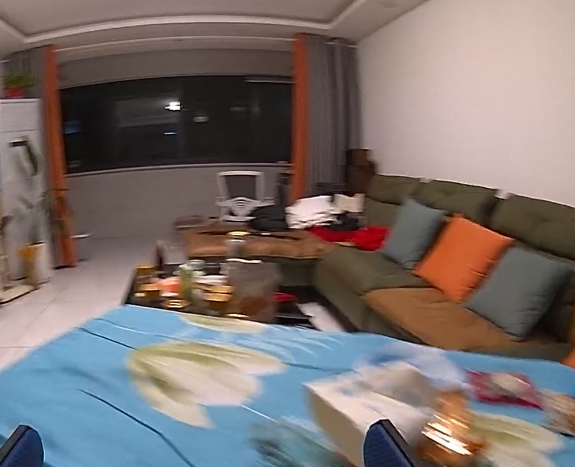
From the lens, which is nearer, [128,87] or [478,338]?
[478,338]

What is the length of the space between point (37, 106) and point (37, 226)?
1.289 m

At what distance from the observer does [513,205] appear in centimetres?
196.4

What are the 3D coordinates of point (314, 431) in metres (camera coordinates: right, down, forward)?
(0.028, 0.160, 0.299)

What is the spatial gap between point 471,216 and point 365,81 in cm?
255.1

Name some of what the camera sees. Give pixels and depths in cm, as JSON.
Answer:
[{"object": "blue flowered cloth", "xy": [95, 453], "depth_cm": 23.2}, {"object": "tissue pack", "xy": [365, 407], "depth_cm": 24.3}]

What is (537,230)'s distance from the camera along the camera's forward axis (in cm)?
171.0

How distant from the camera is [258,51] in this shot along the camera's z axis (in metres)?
4.795

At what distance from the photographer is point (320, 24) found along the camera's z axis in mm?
3894

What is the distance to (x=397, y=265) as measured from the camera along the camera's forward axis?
2.392 metres

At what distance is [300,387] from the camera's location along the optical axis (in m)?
0.364

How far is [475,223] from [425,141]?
1.213m

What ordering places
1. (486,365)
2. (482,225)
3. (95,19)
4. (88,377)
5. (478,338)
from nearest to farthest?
(88,377)
(486,365)
(478,338)
(482,225)
(95,19)

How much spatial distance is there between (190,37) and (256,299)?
12.427 ft

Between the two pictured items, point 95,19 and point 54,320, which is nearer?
point 54,320

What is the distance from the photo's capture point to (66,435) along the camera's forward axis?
0.245 meters

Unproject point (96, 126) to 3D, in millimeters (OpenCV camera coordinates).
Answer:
(-2305, -1455, 4508)

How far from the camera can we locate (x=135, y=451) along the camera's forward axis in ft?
0.799
